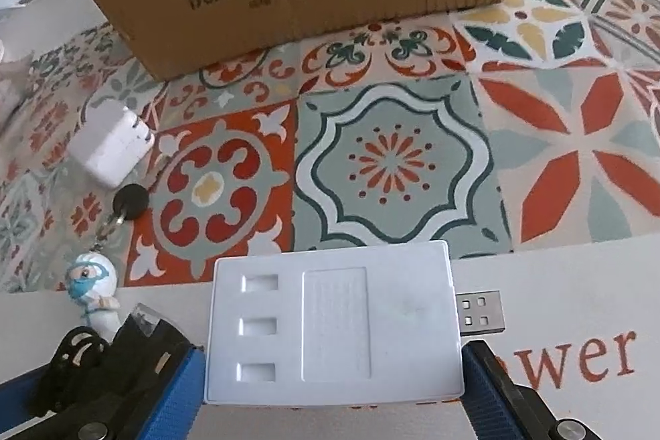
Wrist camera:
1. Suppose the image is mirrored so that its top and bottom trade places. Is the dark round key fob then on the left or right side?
Left
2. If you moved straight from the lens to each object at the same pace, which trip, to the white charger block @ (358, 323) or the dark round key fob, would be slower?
The dark round key fob
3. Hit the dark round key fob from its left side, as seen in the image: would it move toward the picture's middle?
Yes
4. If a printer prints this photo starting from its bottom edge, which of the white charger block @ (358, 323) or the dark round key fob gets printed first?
The white charger block
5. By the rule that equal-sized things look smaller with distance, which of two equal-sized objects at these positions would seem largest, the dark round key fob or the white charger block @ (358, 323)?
The white charger block
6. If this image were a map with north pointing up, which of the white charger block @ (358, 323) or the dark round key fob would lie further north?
The dark round key fob
